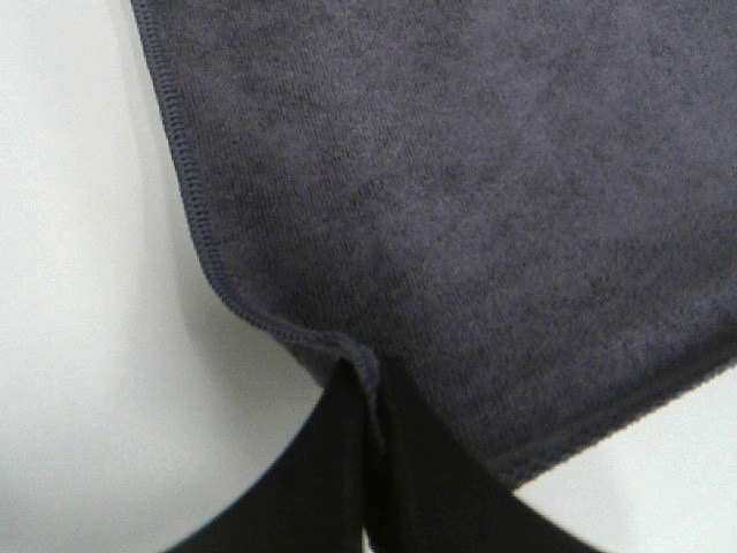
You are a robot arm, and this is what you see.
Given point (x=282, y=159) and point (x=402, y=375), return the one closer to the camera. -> point (x=402, y=375)
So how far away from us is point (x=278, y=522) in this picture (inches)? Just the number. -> 2.5
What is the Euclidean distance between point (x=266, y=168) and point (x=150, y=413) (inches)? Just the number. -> 2.9
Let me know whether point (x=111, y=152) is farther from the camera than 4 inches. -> yes
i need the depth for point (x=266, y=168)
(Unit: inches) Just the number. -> 6.6
